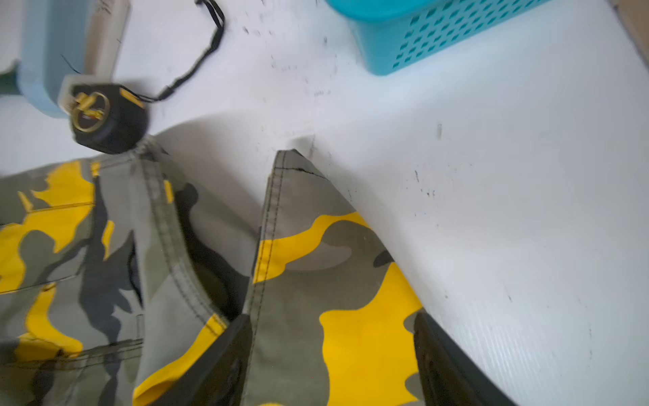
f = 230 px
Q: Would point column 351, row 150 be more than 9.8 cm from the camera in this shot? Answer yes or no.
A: yes
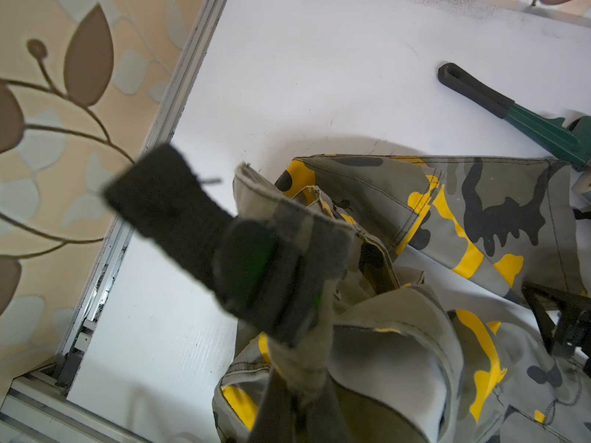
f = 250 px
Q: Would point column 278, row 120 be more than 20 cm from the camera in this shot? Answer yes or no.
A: yes
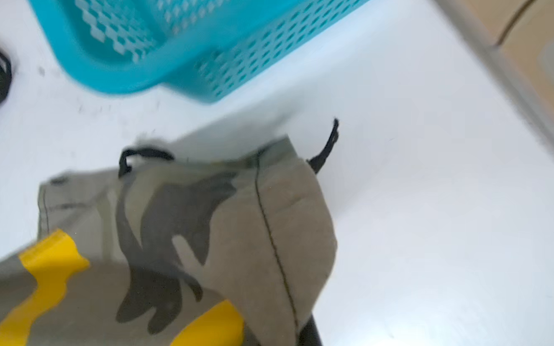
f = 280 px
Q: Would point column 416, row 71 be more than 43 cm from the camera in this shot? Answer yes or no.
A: no
